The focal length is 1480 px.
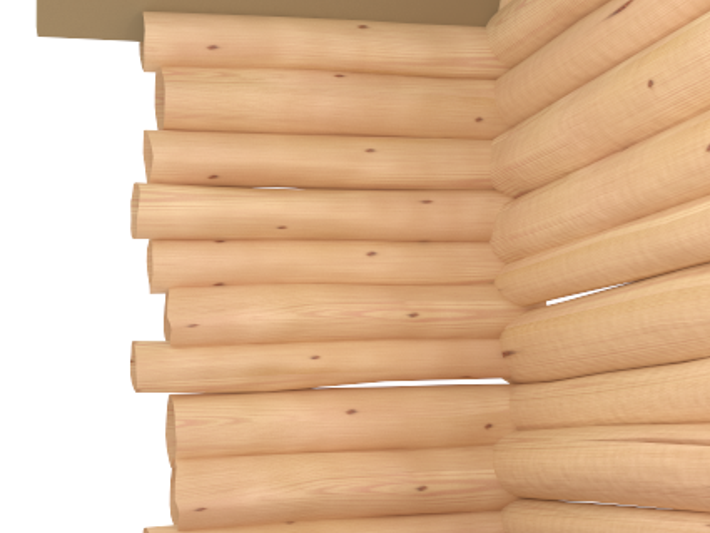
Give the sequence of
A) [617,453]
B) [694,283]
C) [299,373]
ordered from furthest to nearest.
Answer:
[299,373]
[617,453]
[694,283]

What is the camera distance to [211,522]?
9.36 m

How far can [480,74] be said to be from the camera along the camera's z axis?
10187 mm

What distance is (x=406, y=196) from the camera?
988 centimetres

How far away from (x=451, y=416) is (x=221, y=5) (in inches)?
120

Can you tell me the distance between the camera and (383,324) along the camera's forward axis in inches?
385

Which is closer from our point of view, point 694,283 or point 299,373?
point 694,283

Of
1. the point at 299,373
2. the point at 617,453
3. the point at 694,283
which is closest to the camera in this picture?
the point at 694,283

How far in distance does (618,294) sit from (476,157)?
80.9 inches

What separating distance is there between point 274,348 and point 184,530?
1.29 m

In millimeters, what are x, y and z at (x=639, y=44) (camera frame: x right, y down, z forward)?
(1556, -1217, 8147)

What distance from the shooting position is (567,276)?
352 inches

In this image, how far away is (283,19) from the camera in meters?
9.86

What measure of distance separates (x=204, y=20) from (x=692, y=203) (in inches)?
145

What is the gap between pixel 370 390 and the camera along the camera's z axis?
989 centimetres

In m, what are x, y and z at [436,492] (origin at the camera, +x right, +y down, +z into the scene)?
(0.53, 1.49, 9.69)

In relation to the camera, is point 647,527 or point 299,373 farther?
point 299,373

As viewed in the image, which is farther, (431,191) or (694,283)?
(431,191)

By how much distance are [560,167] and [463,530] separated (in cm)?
251

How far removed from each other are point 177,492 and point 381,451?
1.37 metres

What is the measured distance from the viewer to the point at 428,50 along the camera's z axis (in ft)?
32.9

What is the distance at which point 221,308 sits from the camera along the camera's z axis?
951 cm

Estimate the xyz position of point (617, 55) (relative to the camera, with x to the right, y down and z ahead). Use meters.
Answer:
(1.48, -1.19, 8.42)
